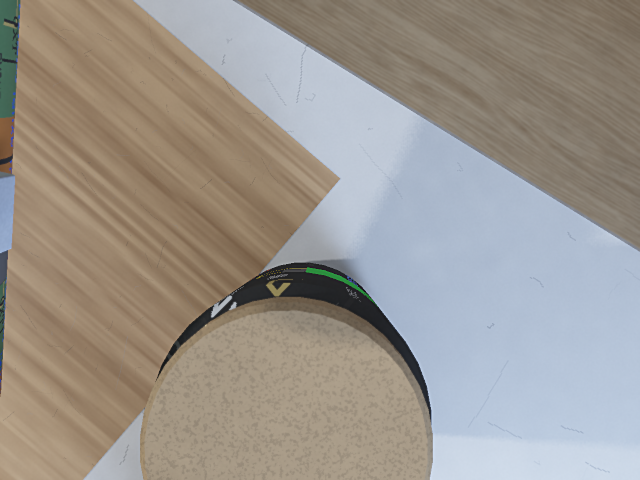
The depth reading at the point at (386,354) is 13.6 cm.
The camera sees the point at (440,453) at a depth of 27.0 cm.
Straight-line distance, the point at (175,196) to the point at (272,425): 16.2 cm.
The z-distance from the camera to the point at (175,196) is 26.7 cm.
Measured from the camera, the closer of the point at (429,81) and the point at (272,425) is the point at (272,425).
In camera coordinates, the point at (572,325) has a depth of 26.9 cm.
